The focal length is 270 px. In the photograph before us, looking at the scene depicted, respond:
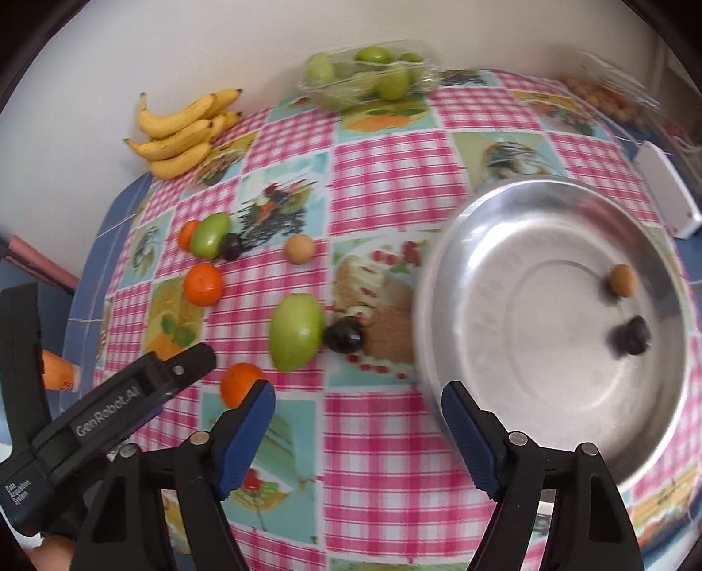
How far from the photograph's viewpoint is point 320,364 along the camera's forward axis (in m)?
0.19

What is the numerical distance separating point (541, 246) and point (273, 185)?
10.69 inches

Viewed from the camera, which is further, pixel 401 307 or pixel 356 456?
pixel 401 307

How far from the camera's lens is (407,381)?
0.547 feet

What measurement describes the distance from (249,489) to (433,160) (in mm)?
332

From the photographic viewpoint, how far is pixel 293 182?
0.904 ft

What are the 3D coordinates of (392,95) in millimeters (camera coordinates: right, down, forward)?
(51, -249, 290)

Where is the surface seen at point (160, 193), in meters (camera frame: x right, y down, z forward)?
(-0.350, -0.179, 0.393)

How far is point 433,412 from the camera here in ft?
0.42

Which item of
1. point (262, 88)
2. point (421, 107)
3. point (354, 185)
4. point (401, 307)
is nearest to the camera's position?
point (401, 307)

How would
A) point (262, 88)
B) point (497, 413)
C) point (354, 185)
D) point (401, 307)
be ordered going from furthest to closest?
point (262, 88), point (354, 185), point (401, 307), point (497, 413)

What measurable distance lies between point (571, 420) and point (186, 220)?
0.46 meters

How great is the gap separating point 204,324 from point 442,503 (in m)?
0.25

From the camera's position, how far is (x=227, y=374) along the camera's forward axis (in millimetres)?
176

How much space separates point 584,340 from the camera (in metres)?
0.14

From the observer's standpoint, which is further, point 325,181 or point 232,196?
point 232,196

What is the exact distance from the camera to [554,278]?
16.3 cm

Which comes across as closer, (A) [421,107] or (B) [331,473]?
(B) [331,473]

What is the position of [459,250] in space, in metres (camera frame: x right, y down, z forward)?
(0.072, -0.024, 0.171)

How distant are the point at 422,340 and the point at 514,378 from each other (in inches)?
2.90

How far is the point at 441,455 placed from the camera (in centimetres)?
14.0

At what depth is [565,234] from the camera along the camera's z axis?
169 mm

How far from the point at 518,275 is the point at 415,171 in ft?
0.44
